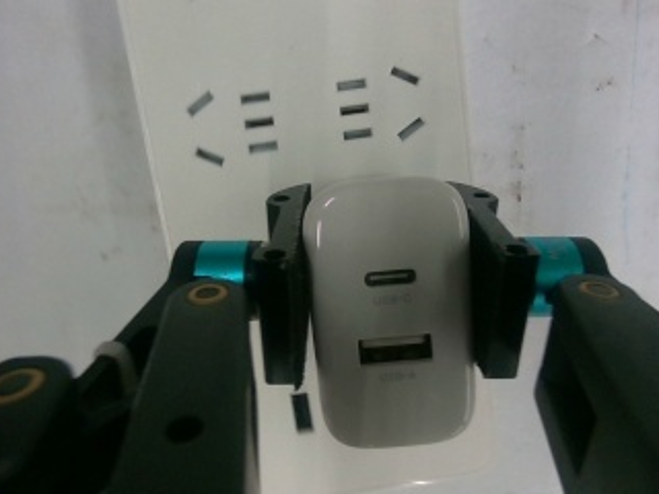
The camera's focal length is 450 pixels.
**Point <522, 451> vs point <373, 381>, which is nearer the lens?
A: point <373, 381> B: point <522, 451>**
A

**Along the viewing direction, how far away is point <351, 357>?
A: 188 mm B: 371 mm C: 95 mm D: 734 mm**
C

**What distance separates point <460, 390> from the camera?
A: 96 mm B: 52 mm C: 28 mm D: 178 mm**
A

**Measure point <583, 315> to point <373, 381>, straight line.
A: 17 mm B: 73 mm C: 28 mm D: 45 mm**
D

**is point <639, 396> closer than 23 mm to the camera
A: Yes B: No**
B

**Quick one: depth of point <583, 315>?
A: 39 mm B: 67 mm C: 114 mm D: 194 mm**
B

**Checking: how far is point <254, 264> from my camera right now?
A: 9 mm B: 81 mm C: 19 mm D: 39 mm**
B

